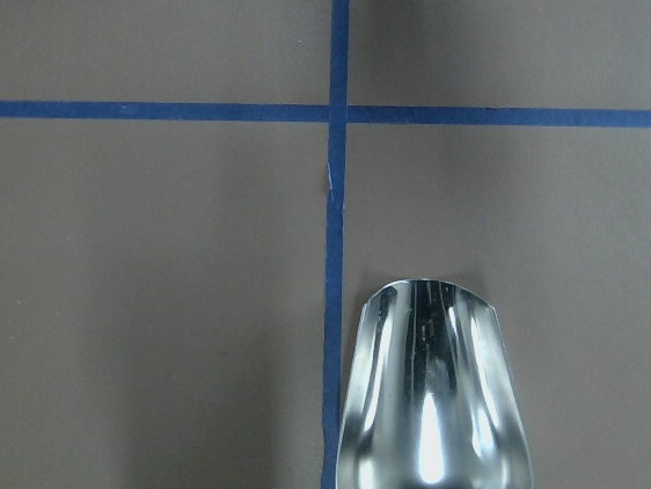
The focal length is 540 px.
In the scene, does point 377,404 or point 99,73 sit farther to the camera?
point 99,73

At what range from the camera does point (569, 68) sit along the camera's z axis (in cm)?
30.5

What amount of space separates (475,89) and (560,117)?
51 mm

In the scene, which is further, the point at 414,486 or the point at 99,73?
the point at 99,73

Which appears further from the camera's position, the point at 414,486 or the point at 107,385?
the point at 107,385

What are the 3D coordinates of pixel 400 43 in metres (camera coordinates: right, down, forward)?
(0.043, -0.116, 0.307)

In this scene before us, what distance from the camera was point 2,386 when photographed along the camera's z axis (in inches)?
12.28

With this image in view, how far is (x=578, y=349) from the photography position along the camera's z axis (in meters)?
0.306

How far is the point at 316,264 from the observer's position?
1.012ft

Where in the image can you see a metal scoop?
(434,418)

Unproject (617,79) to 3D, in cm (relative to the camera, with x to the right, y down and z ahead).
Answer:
(16.9, -9.5, 30.5)

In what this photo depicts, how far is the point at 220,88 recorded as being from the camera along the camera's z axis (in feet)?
1.015

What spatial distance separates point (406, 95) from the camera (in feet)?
1.008

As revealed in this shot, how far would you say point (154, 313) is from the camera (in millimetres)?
311

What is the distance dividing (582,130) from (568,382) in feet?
0.476

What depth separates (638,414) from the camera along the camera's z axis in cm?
30.5

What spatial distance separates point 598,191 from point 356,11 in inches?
6.87

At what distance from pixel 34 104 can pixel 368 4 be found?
20.3 cm
